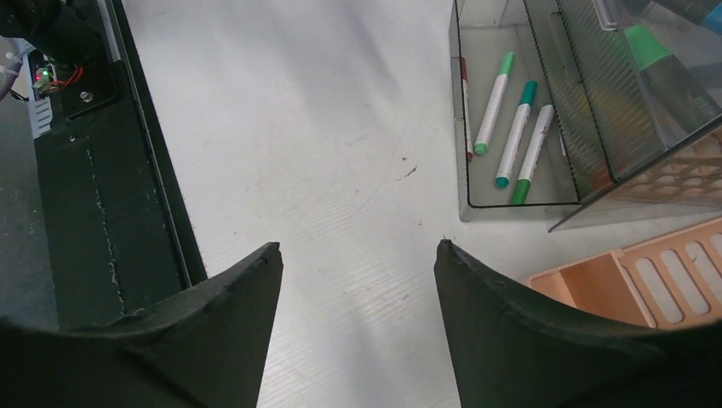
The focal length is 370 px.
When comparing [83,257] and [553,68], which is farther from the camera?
[83,257]

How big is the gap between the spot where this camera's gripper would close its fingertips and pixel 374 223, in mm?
220

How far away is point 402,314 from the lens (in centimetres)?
33.9

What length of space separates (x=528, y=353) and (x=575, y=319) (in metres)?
0.014

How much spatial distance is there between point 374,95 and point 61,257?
0.382 metres

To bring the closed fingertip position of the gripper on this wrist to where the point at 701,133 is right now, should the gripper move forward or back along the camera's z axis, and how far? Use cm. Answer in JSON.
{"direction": "forward", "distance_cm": 2.9}

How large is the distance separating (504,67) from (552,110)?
0.239 ft

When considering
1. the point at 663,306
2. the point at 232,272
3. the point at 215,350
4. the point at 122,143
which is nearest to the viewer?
the point at 215,350

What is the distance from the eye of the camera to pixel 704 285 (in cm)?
31.9

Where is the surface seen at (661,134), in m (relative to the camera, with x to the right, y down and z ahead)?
(0.169, -0.041, 0.205)

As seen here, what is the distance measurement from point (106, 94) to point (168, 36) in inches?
4.27

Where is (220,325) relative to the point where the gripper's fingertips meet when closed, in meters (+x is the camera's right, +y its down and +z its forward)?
(-0.032, 0.010, -0.064)

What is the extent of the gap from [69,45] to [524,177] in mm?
552

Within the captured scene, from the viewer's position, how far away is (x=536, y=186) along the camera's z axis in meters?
0.364

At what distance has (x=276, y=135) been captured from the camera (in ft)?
1.349

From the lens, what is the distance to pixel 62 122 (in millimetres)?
446

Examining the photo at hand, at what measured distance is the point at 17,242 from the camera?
40.4 centimetres

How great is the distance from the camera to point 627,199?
273 mm

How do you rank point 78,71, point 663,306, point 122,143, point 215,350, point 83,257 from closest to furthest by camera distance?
point 215,350 < point 663,306 < point 83,257 < point 122,143 < point 78,71

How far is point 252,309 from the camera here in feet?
0.356

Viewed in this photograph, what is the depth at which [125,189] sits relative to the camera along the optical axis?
0.408 metres

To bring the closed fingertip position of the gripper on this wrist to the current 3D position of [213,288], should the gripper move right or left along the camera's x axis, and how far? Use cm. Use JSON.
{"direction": "left", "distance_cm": 3.7}

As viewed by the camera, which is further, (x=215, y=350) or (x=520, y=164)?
(x=520, y=164)

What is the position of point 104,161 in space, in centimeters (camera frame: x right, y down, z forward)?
(-29.9, -5.3, 42.3)

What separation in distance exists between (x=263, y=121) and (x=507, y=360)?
15.44 inches

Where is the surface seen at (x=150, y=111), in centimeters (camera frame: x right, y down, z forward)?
(-25.5, -11.5, 43.9)

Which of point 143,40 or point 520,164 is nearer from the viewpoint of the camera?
point 520,164
